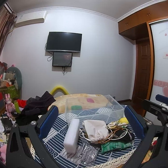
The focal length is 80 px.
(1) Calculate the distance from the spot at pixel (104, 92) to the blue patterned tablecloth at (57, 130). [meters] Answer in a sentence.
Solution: The 3D distance between the spot at pixel (104, 92) and the blue patterned tablecloth at (57, 130) comes to 1.801m.
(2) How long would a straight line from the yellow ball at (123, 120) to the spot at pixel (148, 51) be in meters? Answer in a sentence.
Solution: The distance separating the yellow ball at (123, 120) and the spot at pixel (148, 51) is roughly 2.218m.
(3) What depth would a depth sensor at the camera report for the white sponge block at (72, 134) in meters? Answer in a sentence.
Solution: From where the picture was taken, the white sponge block at (72, 134) is about 0.192m away.
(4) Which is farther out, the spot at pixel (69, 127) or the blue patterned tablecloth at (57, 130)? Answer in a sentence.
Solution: Of the two, the spot at pixel (69, 127) and the blue patterned tablecloth at (57, 130), the farther is the blue patterned tablecloth at (57, 130).
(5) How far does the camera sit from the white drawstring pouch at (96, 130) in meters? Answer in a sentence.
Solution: Seen from the camera, the white drawstring pouch at (96, 130) lies at a depth of 0.227m.
